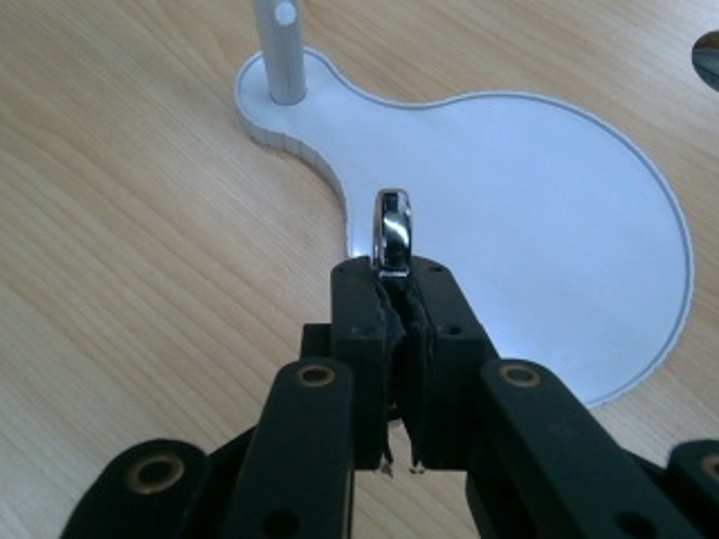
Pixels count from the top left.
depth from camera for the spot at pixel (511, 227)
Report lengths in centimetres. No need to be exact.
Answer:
Approximately 24 centimetres.
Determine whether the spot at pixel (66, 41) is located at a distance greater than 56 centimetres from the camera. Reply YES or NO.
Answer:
NO.
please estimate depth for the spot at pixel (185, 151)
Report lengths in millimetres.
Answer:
Approximately 264 millimetres.
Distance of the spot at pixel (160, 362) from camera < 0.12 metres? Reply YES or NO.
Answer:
NO.
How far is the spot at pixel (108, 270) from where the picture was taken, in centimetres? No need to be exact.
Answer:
Approximately 24 centimetres.
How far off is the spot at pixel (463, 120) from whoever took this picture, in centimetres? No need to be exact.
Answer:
Approximately 26 centimetres.
